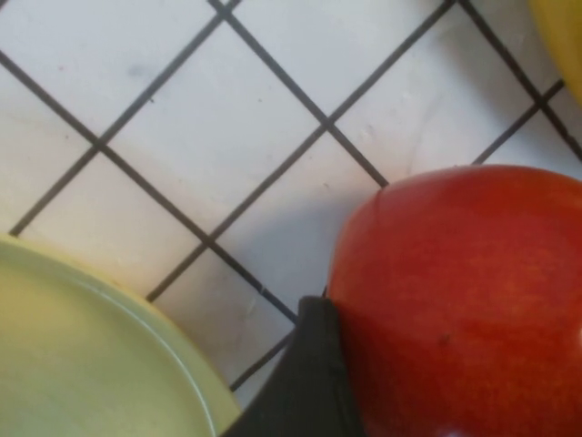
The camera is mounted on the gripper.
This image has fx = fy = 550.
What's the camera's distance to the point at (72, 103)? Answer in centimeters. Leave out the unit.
14.4
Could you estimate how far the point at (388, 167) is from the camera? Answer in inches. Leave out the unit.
6.1
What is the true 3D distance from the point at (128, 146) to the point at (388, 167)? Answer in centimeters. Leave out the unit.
7.2
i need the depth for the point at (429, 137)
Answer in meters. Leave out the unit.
0.154
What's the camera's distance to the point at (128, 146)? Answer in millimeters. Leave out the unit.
148
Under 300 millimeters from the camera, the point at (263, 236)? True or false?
true
